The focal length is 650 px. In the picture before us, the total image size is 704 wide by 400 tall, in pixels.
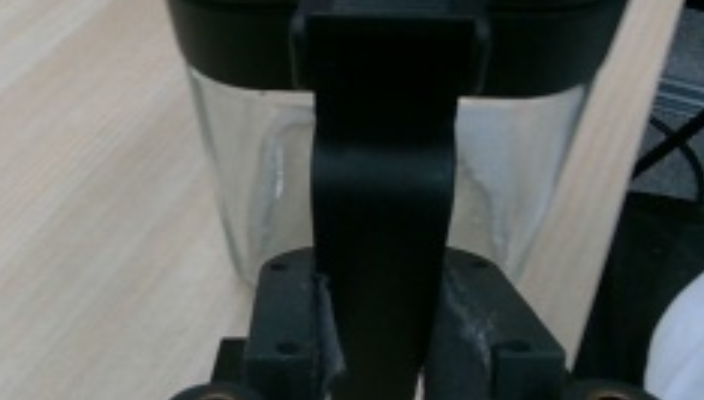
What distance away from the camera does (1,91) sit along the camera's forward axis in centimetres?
21.6

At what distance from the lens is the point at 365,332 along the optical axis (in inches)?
3.62

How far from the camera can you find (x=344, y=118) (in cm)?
8.2

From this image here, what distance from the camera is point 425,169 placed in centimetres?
7.9

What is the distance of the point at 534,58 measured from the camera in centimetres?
8.1

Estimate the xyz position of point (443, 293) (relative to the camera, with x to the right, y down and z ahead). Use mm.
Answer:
(12, 13, 88)

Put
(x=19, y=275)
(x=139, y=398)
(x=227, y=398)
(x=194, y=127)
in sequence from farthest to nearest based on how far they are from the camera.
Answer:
1. (x=194, y=127)
2. (x=19, y=275)
3. (x=139, y=398)
4. (x=227, y=398)

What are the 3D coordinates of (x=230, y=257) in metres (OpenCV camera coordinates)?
(-0.033, 0.015, 0.172)

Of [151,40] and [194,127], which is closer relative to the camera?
[194,127]

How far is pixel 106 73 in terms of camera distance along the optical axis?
222mm

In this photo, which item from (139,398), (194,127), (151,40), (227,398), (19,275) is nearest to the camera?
(227,398)

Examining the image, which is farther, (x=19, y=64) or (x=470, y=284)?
(x=19, y=64)

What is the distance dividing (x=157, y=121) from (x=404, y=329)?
14.2cm

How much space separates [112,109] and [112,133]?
0.011 meters

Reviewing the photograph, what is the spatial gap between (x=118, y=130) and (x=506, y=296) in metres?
0.155

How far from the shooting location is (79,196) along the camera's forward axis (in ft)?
0.608

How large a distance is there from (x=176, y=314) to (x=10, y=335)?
0.041 m

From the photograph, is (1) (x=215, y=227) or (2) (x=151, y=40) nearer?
(1) (x=215, y=227)

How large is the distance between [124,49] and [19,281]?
9.9 cm

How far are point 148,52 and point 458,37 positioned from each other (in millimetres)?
179

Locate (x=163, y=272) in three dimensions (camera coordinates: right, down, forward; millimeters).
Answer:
(-50, 19, 169)

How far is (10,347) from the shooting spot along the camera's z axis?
153 millimetres

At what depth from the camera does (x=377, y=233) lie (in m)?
0.082
